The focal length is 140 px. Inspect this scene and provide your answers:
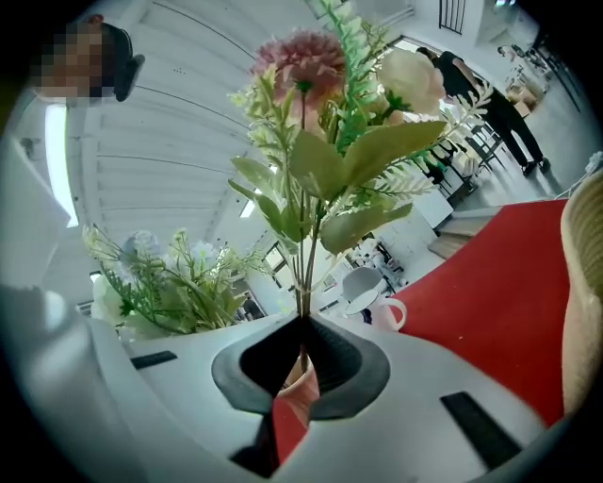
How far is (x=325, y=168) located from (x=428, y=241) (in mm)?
2948

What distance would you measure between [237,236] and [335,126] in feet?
12.60

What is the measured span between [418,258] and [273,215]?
9.702 ft

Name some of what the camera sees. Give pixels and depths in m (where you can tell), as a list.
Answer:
- white mug [372, 301]: 0.225 m
- wooden bowl [586, 284]
- small terracotta vase [301, 382]

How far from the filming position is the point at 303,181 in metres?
0.09

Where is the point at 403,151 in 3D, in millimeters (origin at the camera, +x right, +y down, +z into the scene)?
(72, -66, 80)

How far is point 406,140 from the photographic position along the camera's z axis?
0.07 meters

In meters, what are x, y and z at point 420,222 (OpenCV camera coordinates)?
(2.072, -0.367, 2.092)

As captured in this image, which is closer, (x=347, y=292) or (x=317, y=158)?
(x=317, y=158)

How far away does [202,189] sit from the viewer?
182.2 centimetres

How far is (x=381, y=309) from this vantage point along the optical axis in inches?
8.63

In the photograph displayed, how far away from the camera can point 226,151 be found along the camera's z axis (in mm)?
1633

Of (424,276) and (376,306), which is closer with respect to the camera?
(376,306)

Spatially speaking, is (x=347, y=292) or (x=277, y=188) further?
(x=347, y=292)

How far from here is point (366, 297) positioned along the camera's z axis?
253mm

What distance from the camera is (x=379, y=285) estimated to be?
4.331 ft

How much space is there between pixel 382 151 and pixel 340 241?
0.07m

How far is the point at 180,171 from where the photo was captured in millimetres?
1381
